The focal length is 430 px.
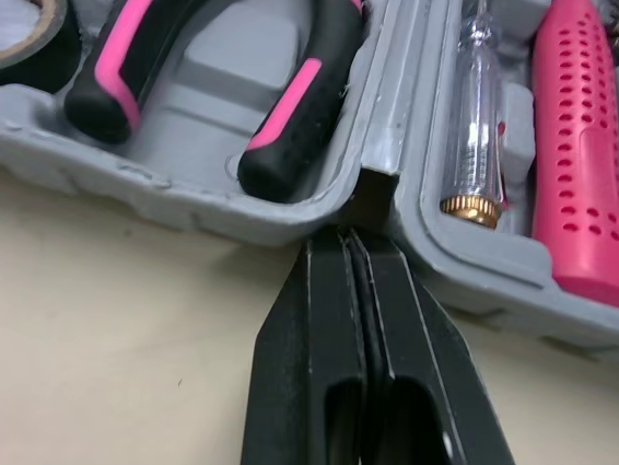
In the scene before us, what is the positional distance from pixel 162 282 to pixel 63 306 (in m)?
0.020

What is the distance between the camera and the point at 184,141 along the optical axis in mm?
99

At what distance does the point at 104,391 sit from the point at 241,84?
0.072 meters

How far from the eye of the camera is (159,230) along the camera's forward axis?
95mm

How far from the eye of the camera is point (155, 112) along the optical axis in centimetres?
9.8

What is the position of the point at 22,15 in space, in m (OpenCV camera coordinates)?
(-0.062, -0.047, 0.093)

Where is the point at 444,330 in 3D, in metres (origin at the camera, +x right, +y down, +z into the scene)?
(0.019, 0.014, 0.061)

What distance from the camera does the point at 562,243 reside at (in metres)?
0.090

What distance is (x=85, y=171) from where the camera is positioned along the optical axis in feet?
0.268

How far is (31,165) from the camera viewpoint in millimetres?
85

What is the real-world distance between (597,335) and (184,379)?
8.2 cm

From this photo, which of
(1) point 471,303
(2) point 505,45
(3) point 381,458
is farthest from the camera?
(2) point 505,45

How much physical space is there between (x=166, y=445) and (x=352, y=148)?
6.6 centimetres

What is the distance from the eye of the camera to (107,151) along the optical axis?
0.311 ft

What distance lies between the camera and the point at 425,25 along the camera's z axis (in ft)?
0.322

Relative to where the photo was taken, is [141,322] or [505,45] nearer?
[141,322]

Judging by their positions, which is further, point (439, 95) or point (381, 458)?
point (439, 95)

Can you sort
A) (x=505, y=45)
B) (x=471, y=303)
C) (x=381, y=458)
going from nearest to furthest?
(x=381, y=458) → (x=471, y=303) → (x=505, y=45)

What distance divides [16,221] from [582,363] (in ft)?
0.424

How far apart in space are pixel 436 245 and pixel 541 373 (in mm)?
45

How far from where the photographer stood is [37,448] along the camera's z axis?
7.8 centimetres

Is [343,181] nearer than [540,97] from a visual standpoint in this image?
Yes

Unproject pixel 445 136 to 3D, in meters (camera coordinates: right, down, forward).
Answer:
(0.028, -0.020, 0.088)
